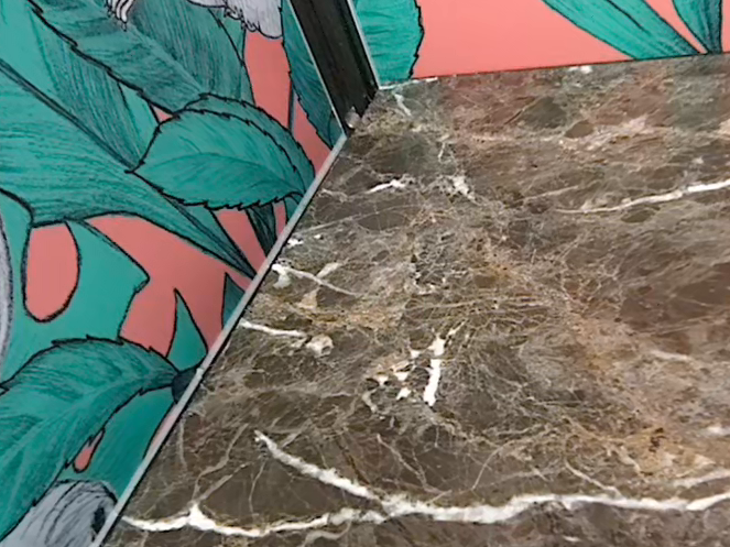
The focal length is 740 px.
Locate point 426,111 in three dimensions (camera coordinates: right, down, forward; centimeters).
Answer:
(4.6, -10.4, 52.7)

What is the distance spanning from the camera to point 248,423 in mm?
378

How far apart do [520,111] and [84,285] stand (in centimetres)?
28.1

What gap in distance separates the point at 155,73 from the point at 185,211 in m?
0.08

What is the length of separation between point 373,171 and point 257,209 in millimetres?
97

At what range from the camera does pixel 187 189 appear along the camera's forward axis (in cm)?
48.4

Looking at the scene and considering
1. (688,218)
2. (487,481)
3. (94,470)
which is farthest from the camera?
(94,470)

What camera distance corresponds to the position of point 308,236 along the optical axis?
471 mm

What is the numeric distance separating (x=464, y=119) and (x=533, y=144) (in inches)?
2.53

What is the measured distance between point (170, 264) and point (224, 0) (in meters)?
0.17

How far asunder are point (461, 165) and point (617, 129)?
96mm

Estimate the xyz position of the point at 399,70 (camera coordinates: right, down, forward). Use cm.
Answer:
(3.1, -14.9, 60.6)

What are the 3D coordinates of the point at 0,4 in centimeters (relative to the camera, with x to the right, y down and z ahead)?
(-16.8, -11.6, 37.9)

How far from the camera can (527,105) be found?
48.9 cm

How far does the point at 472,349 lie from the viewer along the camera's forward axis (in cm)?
35.9

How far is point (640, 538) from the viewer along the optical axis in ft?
0.86

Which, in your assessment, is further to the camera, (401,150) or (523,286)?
(401,150)

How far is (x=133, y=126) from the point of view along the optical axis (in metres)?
0.45

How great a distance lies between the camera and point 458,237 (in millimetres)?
421

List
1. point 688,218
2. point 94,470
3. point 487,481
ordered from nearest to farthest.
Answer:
point 487,481 < point 688,218 < point 94,470

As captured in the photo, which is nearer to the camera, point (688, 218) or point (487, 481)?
point (487, 481)

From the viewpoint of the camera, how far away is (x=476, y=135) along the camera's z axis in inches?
19.10
